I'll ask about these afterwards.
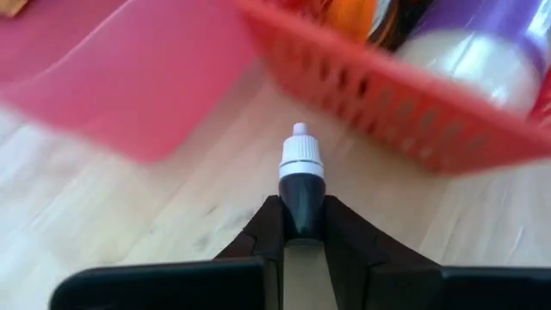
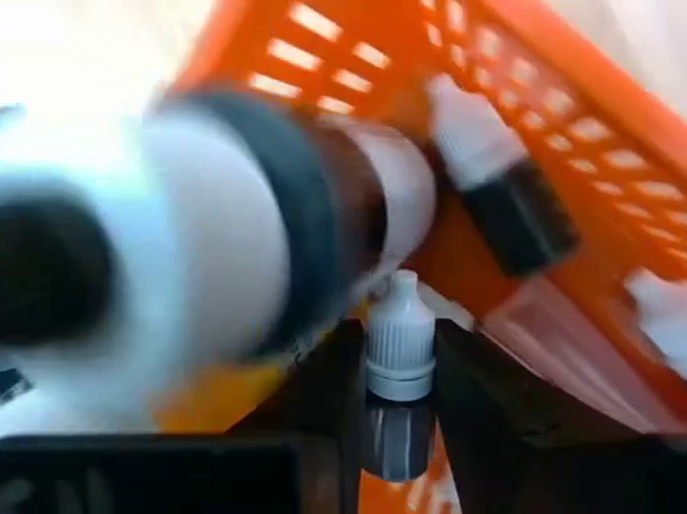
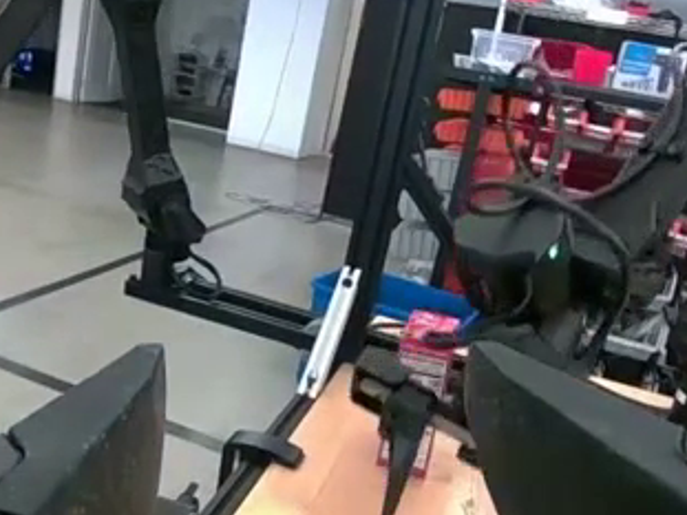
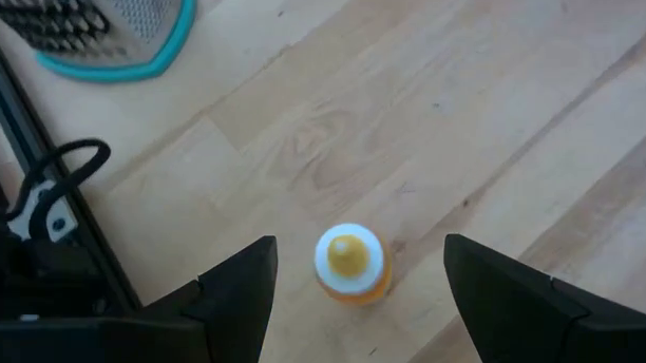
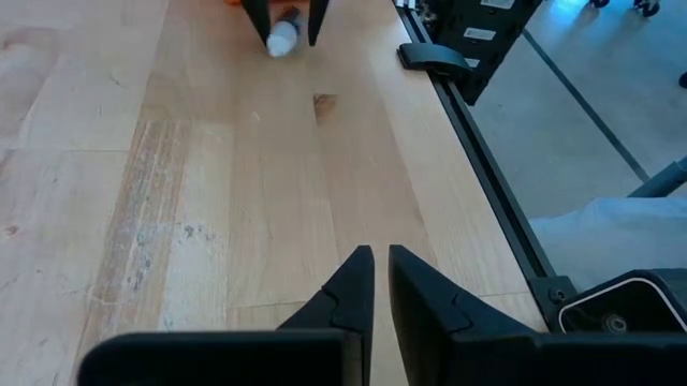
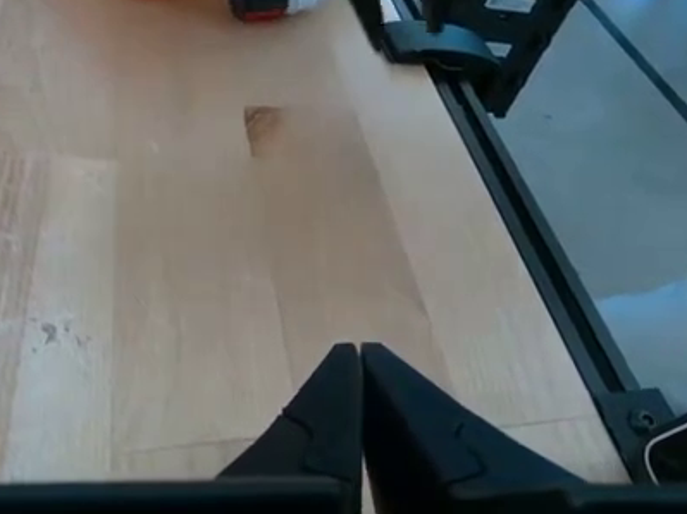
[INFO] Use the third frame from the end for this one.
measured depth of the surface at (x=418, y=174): 24.7 cm
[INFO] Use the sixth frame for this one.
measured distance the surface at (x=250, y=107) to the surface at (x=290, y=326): 10.1 cm
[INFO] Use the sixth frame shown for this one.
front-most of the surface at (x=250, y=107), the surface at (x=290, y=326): The surface at (x=290, y=326)
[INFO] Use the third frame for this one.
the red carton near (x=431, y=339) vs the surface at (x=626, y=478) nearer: The surface at (x=626, y=478)
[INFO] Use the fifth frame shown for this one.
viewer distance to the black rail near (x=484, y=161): 21.8 cm
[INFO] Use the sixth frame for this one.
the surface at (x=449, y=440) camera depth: 6.8 cm
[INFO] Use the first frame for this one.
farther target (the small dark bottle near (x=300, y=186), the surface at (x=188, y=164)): The surface at (x=188, y=164)
